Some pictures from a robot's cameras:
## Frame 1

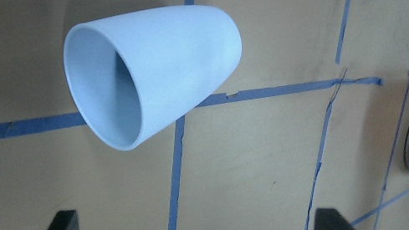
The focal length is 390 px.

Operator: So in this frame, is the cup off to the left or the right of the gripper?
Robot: Left.
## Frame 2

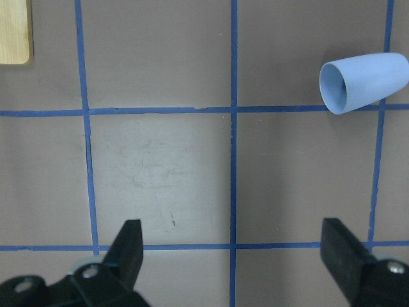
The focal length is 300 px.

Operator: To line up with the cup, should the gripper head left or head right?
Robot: Right.
